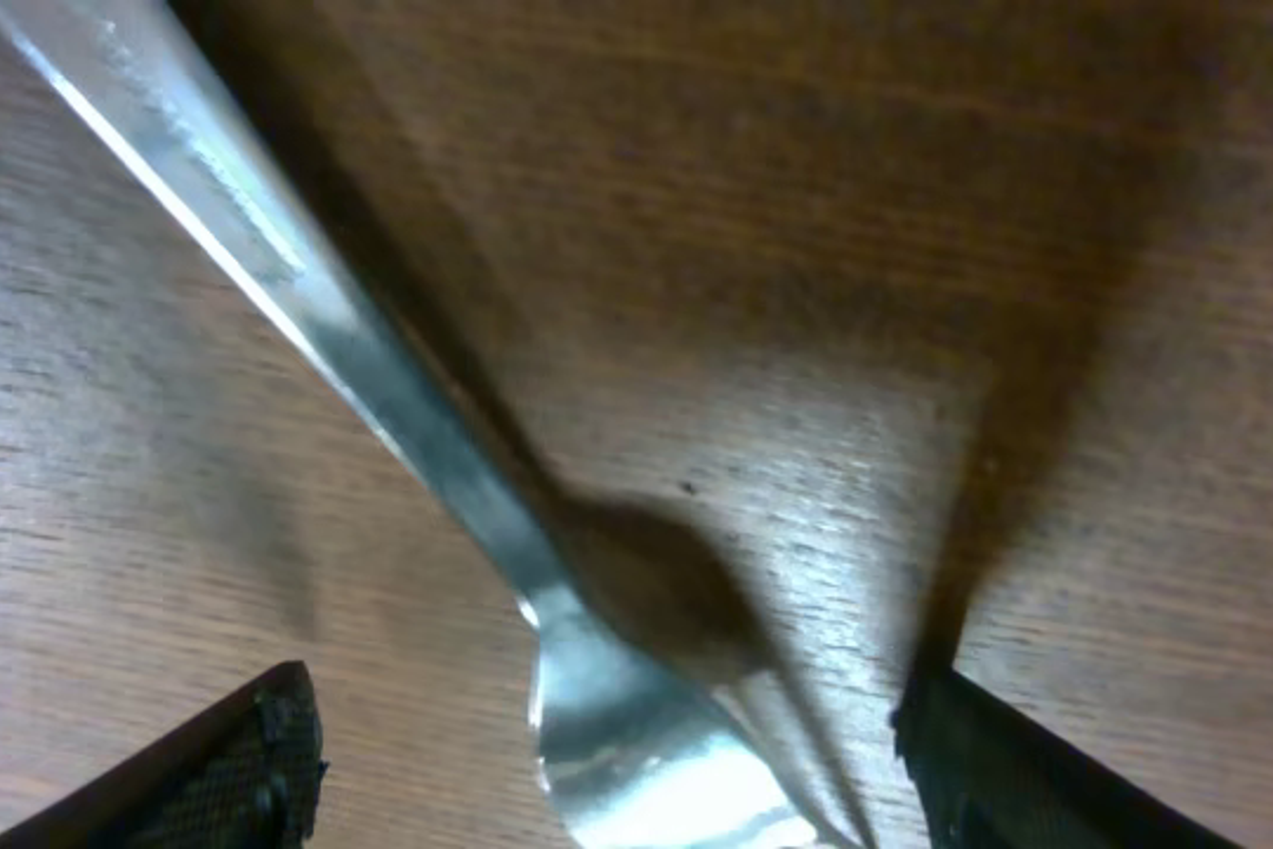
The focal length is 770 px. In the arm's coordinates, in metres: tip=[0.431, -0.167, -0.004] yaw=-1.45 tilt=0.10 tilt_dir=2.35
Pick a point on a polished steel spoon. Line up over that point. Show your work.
Polished steel spoon: pixel (658, 779)
Spot straight below the gripper: (608, 688)
Gap right in the image ≈ 0.007 m
Gap up in the image ≈ -0.015 m
Image right, in the arm's axes = (cos(yaw), sin(yaw)) = (cos(-1.45), sin(-1.45)) = (0.121, -0.993)
Image up, in the arm's axes = (-sin(yaw), cos(yaw)) = (0.993, 0.121)
Move = gap right × image right + gap up × image up = 0.007 × (0.121, -0.993) + (-0.015) × (0.993, 0.121) = (-0.014, -0.009) m
Goal = tip + move = (0.431, -0.167) + (-0.014, -0.009) = (0.417, -0.176) m
Length of the move = √((-0.014)² + (-0.009)²) = 0.017 m
Lined up to begin with (within 0.02 m)? 0.017 < 0.02, so yes
